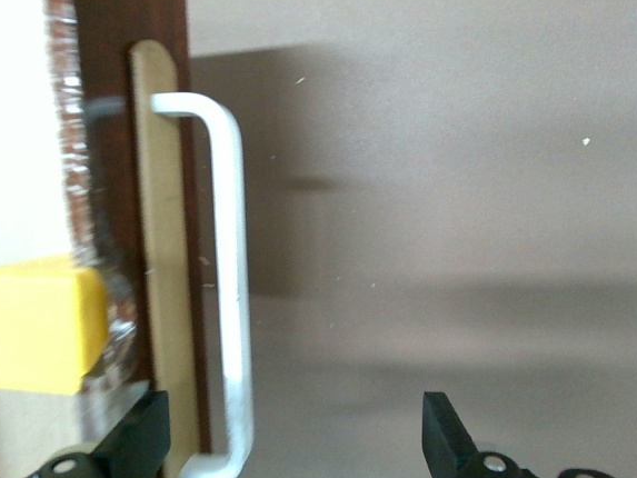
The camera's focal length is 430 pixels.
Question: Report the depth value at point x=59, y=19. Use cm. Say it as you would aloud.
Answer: thirteen centimetres

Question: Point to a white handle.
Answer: x=231, y=249

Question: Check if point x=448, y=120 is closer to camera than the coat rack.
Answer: no coat rack in this image

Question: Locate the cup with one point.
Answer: not in this picture

